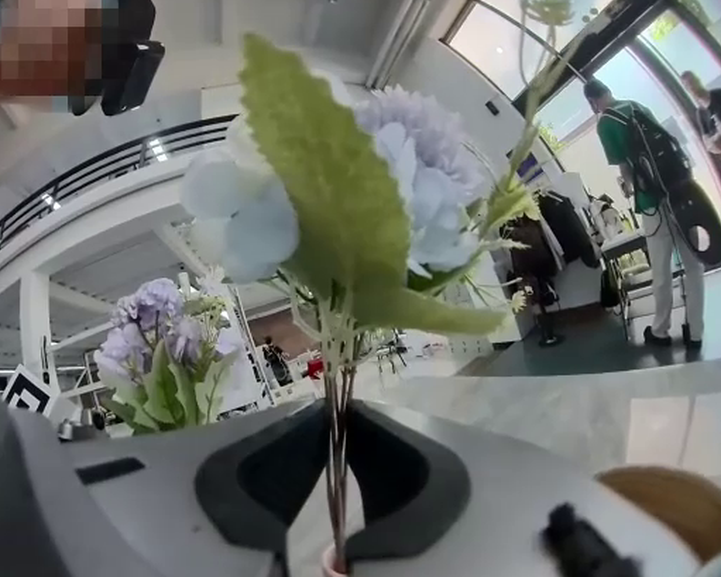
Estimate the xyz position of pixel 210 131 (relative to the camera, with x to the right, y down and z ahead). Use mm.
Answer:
(-1717, -1912, 1842)

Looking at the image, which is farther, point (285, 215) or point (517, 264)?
point (517, 264)

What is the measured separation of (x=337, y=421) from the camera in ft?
0.316

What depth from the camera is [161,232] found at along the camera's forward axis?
61.12 inches

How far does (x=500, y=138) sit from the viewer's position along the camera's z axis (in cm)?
219.7

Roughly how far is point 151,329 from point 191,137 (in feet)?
9.916

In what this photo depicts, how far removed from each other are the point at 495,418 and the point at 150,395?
0.509m

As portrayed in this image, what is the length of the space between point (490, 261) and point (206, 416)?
2.880 meters

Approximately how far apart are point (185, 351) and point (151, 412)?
0.063 meters

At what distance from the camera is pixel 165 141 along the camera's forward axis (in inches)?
64.33

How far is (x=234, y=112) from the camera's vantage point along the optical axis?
206.9 centimetres

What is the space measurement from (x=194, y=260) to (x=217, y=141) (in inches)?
62.99

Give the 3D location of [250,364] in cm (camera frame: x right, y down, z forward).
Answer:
(-84.3, 59.4, 145.3)

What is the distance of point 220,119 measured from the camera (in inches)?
75.43

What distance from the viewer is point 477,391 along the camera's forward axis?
0.459 metres

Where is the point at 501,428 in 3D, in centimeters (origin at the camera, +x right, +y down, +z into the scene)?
(25.5, 24.0, 30.3)

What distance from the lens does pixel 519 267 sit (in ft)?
6.291

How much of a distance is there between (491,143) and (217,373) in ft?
11.393

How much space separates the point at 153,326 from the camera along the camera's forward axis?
0.145 meters
